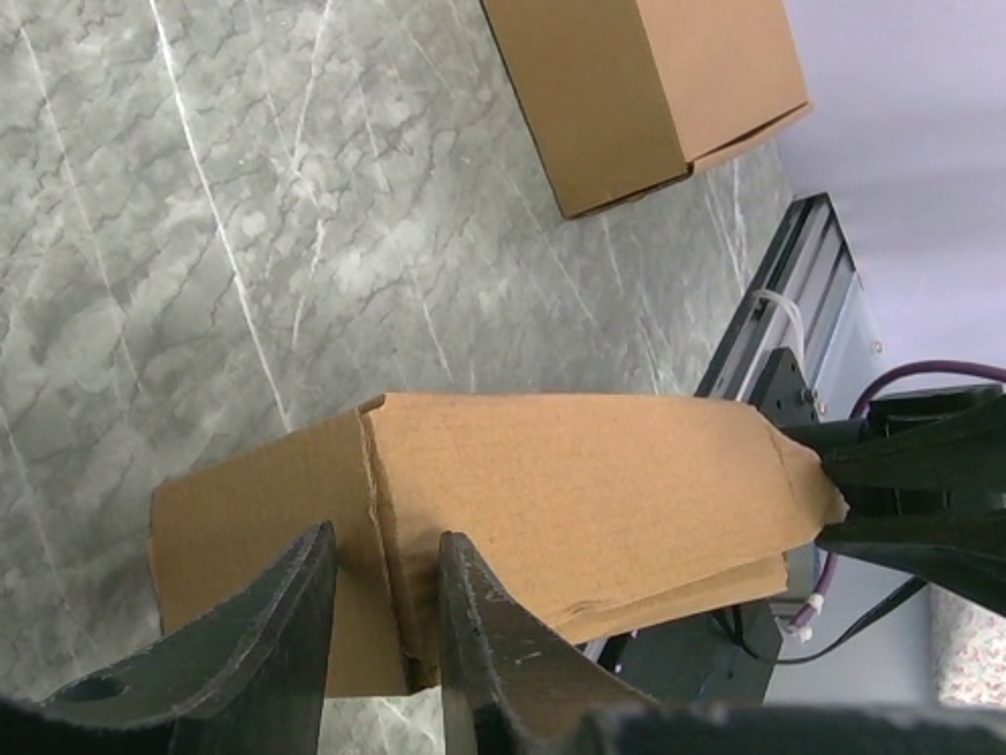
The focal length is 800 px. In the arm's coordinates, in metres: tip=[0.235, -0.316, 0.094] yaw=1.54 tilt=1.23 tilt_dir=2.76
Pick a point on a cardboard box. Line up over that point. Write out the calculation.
Cardboard box: at (652, 69)
Going straight down, the gripper lands at: (382, 548)
Error right in the picture ~ 0.154 m
Error up in the picture ~ 0.199 m
Picture right, in the arm's axes = (cos(yaw), sin(yaw)) = (cos(1.54), sin(1.54)) = (0.031, 1.000)
Picture up, in the arm's axes = (-sin(yaw), cos(yaw)) = (-1.000, 0.031)
Move = error right * picture right + error up * picture up = 0.154 * (0.031, 1.000) + 0.199 * (-1.000, 0.031) = (-0.194, 0.160) m
Goal = tip + move = (0.235, -0.316) + (-0.194, 0.160) = (0.041, -0.156) m
Length of the move = sqrt((-0.194)**2 + 0.160**2) = 0.251 m
Lined up to begin with (within 0.02 m)? 0.251 >= 0.02, so no
